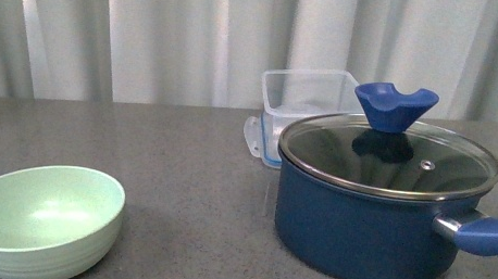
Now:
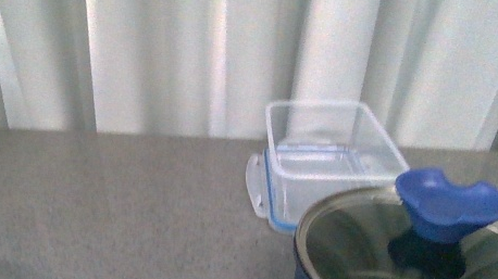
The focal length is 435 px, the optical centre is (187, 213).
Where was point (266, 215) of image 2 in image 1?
[261, 155]
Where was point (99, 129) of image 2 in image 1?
[115, 100]
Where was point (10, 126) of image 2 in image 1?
[35, 97]
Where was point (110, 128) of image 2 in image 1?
[125, 99]
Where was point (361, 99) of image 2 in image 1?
[346, 70]
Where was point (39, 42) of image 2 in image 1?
[66, 20]
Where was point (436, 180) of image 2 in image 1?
[388, 89]
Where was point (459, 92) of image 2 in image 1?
[432, 66]
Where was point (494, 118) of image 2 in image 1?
[464, 91]
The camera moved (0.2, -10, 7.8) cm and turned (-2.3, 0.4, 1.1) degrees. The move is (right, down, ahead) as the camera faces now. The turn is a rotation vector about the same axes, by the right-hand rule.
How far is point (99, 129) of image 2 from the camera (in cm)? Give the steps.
In image 1: (115, 100)
Lens distortion: small
Without the rotation = (115, 100) rotated by (2.3, -0.4, -1.1) degrees = (109, 82)
Shift in y = 82 - 129 = -47 px
Pixels from centre = 82 - 213 = -131 px
Depth = (focal length * move down - pixels from centre * move ahead) / shift = (435 * (-10) - (-131) * 7.8) / (-47) = (-4350 - (-1021.8)) / (-47) = -3328.2 / (-47) = 70.8 cm
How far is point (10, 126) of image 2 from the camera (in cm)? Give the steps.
In image 1: (35, 97)
Lens distortion: small
Without the rotation = (35, 97) rotated by (2.3, -0.4, -1.1) degrees = (27, 81)
Shift in y = 81 - 126 = -45 px
Pixels from centre = 81 - 213 = -132 px
Depth = (focal length * move down - pixels from centre * move ahead) / shift = (435 * (-10) - (-132) * 7.8) / (-45) = (-4350 - (-1029.6)) / (-45) = -3320.4 / (-45) = 73.8 cm
